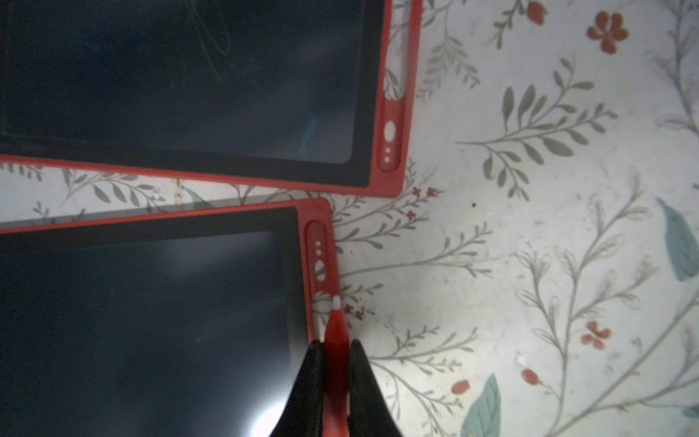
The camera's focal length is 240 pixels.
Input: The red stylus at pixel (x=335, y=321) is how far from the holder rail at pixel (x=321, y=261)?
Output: Approx. 1.2 in.
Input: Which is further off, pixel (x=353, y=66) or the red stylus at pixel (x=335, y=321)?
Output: Pixel (x=353, y=66).
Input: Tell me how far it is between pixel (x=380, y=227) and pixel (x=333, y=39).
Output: Approx. 3.2 in.
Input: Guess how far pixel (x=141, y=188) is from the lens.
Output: Approx. 4.7 in.
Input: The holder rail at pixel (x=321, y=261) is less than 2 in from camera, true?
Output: No.
